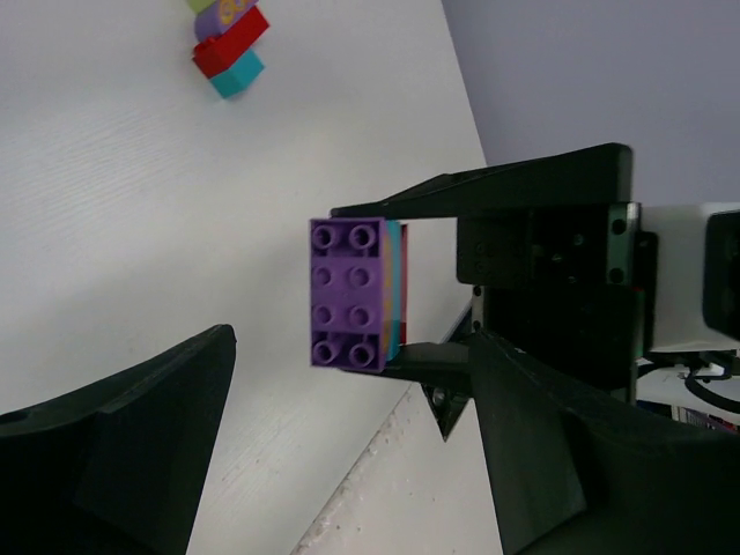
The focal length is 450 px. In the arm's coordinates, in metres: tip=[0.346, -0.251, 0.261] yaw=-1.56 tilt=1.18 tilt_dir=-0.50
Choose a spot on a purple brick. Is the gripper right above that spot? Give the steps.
Purple brick: pixel (350, 320)
Going straight down, the gripper lands at: (88, 321)
Error right in the picture ≈ 0.023 m
Error up in the picture ≈ 0.005 m
Picture right, in the arm's axes = (cos(yaw), sin(yaw)) = (cos(-1.56), sin(-1.56)) = (0.011, -1.000)
Picture up, in the arm's axes = (-sin(yaw), cos(yaw)) = (1.000, 0.011)
Move = error right * picture right + error up * picture up = 0.023 * (0.011, -1.000) + 0.005 * (1.000, 0.011) = (0.005, -0.023) m
Target = tip + move = (0.346, -0.251) + (0.005, -0.023) = (0.351, -0.274) m
Distance to move = sqrt(0.005^2 + (-0.023)^2) = 0.024 m
Lined up (within 0.02 m)? 0.024 >= 0.02, so no
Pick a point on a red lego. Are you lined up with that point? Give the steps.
Red lego: pixel (216, 52)
Going straight down, the gripper lands at: (88, 321)
Error right in the picture ≈ 0.066 m
Error up in the picture ≈ 0.201 m
Picture right, in the arm's axes = (cos(yaw), sin(yaw)) = (cos(-1.56), sin(-1.56)) = (0.011, -1.000)
Picture up, in the arm's axes = (-sin(yaw), cos(yaw)) = (1.000, 0.011)
Move = error right * picture right + error up * picture up = 0.066 * (0.011, -1.000) + 0.201 * (1.000, 0.011) = (0.202, -0.064) m
Target = tip + move = (0.346, -0.251) + (0.202, -0.064) = (0.548, -0.315) m
Distance to move = sqrt(0.202^2 + (-0.064)^2) = 0.212 m
Lined up (within 0.02 m)? 0.212 >= 0.02, so no
